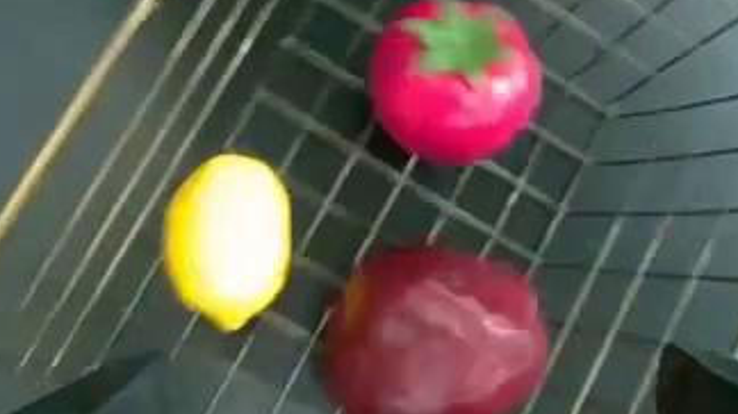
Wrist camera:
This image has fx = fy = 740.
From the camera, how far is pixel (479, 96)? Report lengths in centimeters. approx. 28 cm
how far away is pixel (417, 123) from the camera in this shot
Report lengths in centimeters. approx. 29 cm
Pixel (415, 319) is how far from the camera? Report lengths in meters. approx. 0.27 m
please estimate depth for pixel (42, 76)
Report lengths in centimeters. approx. 33 cm
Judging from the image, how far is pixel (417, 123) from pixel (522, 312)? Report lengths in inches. approx. 3 in
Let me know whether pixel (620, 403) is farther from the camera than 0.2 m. yes
